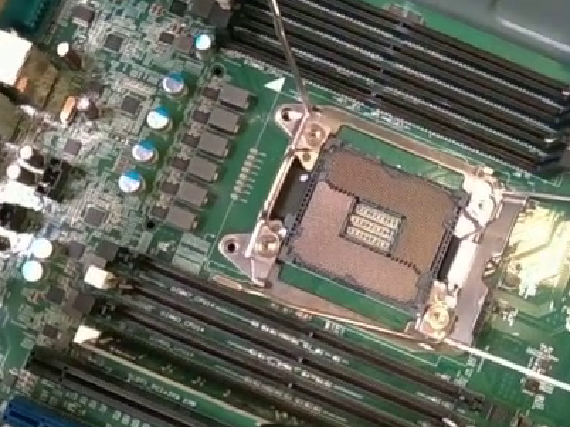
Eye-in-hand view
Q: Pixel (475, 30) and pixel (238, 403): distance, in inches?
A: 6.8
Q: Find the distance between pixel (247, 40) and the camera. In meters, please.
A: 0.221
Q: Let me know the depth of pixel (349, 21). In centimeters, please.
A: 22.8
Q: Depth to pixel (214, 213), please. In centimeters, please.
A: 21.7
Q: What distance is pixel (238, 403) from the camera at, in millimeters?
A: 192
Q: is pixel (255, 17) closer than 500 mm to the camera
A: Yes.
